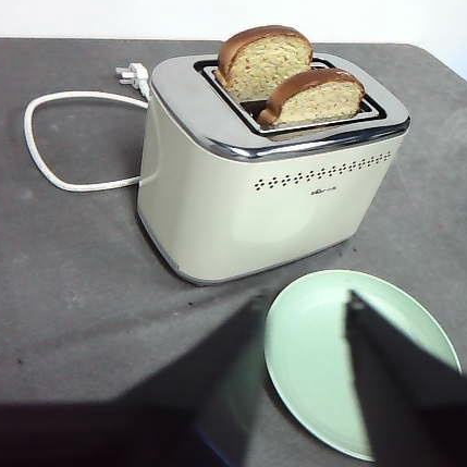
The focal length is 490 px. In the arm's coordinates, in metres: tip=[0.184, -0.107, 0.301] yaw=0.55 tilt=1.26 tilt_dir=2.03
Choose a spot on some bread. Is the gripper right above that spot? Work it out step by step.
Bread: at (261, 56)
Going straight down, the gripper lands: below the image
Error right in the image ~ -0.021 m
Error up in the image ~ 0.354 m
Image right, in the arm's axes = (cos(yaw), sin(yaw)) = (cos(0.55), sin(0.55)) = (0.853, 0.523)
Image up, in the arm's axes = (-sin(yaw), cos(yaw)) = (-0.523, 0.853)
Move = error right * image right + error up * image up = -0.021 * (0.853, 0.523) + 0.354 * (-0.523, 0.853) = (-0.203, 0.291) m
Target = tip + move = (0.184, -0.107) + (-0.203, 0.291) = (-0.019, 0.184) m
Length of the move = sqrt((-0.203)**2 + 0.291**2) = 0.355 m
Lined up (within 0.02 m)? 0.355 >= 0.02, so no
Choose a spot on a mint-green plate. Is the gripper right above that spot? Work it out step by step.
Mint-green plate: at (307, 353)
Going straight down, the gripper lands: below the image
Error right in the image ~ 0.081 m
Error up in the image ~ 0.194 m
Image right, in the arm's axes = (cos(yaw), sin(yaw)) = (cos(0.55), sin(0.55)) = (0.853, 0.523)
Image up, in the arm's axes = (-sin(yaw), cos(yaw)) = (-0.523, 0.853)
Move = error right * image right + error up * image up = 0.081 * (0.853, 0.523) + 0.194 * (-0.523, 0.853) = (-0.032, 0.208) m
Target = tip + move = (0.184, -0.107) + (-0.032, 0.208) = (0.152, 0.101) m
Length of the move = sqrt((-0.032)**2 + 0.208**2) = 0.210 m
Lined up (within 0.02 m)? 0.210 >= 0.02, so no
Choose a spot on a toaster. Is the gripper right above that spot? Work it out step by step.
Toaster: at (242, 197)
Going straight down, the gripper lands: below the image
Error right in the image ~ -0.012 m
Error up in the image ~ 0.239 m
Image right, in the arm's axes = (cos(yaw), sin(yaw)) = (cos(0.55), sin(0.55)) = (0.853, 0.523)
Image up, in the arm's axes = (-sin(yaw), cos(yaw)) = (-0.523, 0.853)
Move = error right * image right + error up * image up = -0.012 * (0.853, 0.523) + 0.239 * (-0.523, 0.853) = (-0.135, 0.198) m
Target = tip + move = (0.184, -0.107) + (-0.135, 0.198) = (0.049, 0.091) m
Length of the move = sqrt((-0.135)**2 + 0.198**2) = 0.240 m
Lined up (within 0.02 m)? 0.240 >= 0.02, so no
